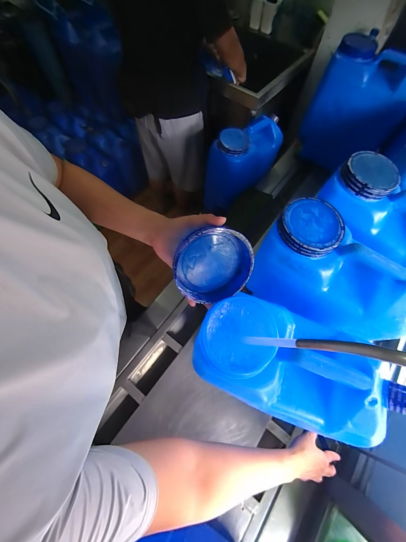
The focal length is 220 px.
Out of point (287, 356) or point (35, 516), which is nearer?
point (35, 516)

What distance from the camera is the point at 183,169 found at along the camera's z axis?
1.197 m

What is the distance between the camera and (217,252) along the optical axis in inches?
13.40

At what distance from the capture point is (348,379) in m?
0.302

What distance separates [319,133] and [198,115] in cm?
54.3

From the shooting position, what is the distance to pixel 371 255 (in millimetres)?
382

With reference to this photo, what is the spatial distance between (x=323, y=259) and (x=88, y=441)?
43.2cm

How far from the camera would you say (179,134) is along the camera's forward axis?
101.1cm

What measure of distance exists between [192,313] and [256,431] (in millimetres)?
392

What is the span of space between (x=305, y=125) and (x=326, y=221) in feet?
2.732

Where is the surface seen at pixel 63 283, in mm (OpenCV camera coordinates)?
(-152, 12, 249)

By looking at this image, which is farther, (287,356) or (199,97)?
(199,97)

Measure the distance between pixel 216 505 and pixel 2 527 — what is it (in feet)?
0.869

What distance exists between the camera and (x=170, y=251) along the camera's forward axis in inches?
14.04

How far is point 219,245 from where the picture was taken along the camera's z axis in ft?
1.102

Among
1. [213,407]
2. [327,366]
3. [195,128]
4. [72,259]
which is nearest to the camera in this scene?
[72,259]

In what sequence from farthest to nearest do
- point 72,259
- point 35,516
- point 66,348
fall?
point 72,259 → point 66,348 → point 35,516

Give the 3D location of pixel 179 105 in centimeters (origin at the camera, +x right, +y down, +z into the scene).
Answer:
(-13.3, -96.8, 125.3)

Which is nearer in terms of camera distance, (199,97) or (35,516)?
(35,516)

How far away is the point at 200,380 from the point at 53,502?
0.561m

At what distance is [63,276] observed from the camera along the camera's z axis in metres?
0.251

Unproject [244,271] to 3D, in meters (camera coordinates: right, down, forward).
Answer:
(0.072, -0.001, 0.369)

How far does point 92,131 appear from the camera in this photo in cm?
142.6
